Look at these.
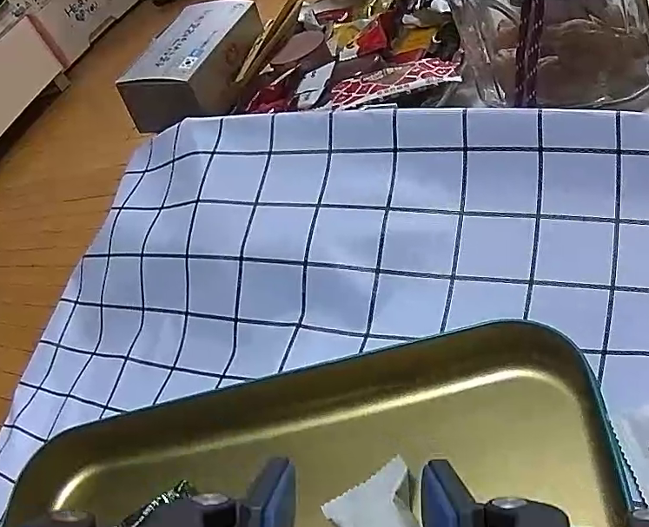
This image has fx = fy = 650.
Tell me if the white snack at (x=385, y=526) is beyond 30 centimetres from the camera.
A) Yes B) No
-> B
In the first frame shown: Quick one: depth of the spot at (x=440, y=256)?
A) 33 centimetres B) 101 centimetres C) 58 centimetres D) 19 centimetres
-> A
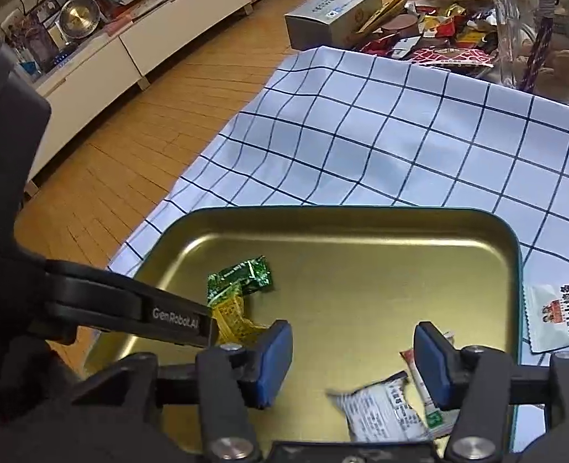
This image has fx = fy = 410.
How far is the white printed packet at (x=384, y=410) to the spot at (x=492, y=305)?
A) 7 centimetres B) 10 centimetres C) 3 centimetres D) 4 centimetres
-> B
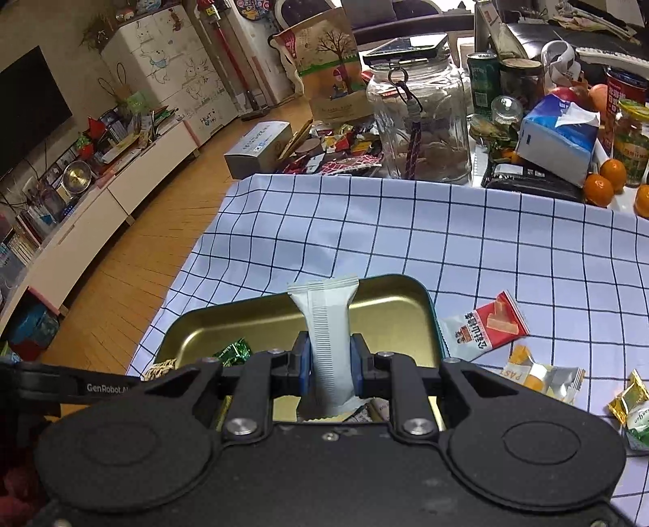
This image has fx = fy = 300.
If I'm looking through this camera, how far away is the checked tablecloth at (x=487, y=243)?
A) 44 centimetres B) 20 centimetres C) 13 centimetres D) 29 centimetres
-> D
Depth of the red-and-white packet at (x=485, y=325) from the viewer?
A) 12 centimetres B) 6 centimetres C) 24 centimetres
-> C
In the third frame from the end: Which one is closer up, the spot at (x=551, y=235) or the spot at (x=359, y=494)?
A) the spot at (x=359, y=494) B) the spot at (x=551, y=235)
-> A
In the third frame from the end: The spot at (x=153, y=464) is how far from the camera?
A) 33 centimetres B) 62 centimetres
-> A
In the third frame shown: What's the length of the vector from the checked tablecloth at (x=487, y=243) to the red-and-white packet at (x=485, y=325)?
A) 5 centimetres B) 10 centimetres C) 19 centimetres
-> B
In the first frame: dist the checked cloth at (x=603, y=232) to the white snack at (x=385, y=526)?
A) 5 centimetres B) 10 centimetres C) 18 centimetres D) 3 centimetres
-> C
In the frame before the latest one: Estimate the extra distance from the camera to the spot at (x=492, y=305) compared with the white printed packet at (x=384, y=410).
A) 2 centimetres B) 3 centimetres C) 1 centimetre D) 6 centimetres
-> B
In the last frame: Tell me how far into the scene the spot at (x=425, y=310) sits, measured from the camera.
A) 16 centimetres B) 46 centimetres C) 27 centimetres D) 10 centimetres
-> C
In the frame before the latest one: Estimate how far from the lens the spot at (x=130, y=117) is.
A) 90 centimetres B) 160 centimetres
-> B
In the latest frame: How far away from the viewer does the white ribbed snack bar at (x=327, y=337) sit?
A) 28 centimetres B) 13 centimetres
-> B
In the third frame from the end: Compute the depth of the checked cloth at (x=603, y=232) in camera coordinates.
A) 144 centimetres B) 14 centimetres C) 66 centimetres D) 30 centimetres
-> D
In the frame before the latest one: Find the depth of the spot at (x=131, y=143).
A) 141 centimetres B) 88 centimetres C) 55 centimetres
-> A
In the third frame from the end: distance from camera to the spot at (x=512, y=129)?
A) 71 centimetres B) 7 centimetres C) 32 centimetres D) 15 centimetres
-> C
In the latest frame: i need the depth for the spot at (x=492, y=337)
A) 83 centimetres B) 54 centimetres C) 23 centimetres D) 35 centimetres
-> C
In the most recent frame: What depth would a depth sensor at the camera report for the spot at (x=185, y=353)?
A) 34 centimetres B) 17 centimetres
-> A
